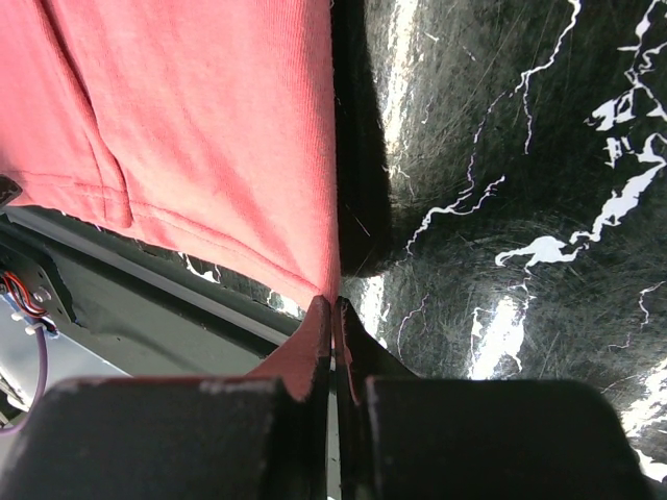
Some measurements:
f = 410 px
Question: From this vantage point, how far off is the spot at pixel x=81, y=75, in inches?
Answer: 6.9 in

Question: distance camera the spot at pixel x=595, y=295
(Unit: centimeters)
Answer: 12.0 cm

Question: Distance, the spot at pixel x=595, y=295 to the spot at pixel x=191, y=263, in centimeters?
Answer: 18.3 cm

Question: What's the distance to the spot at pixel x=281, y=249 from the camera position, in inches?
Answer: 6.3 in

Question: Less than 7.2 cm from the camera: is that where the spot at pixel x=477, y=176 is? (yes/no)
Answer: No

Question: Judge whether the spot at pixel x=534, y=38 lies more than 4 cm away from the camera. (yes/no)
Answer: Yes

